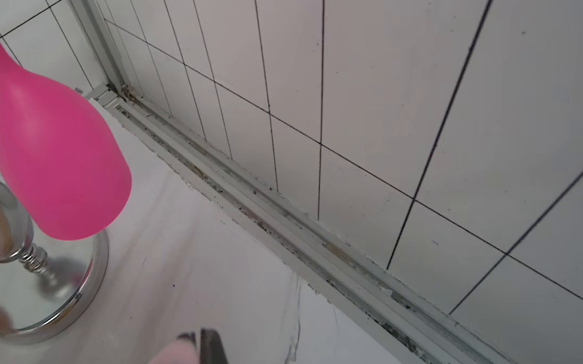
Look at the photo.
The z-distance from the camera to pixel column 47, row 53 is 18 inches.
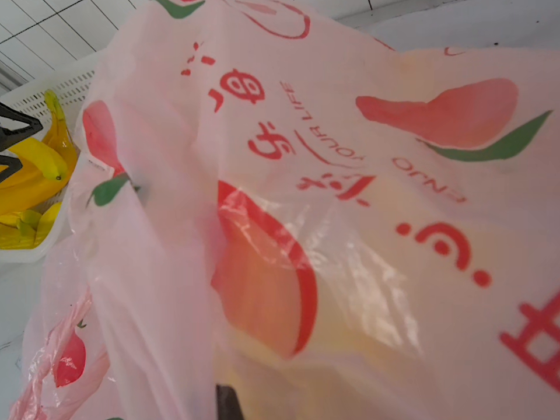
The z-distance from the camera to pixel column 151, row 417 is 3 inches.
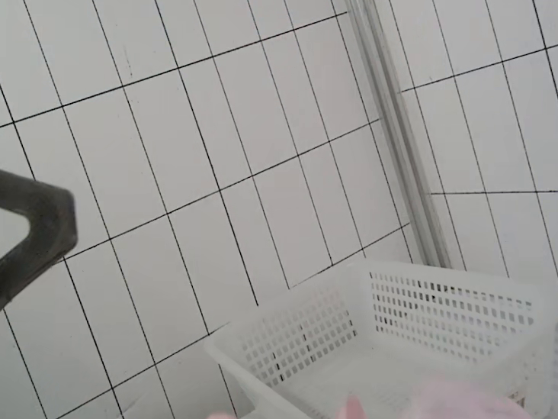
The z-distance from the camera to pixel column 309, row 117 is 31 inches.
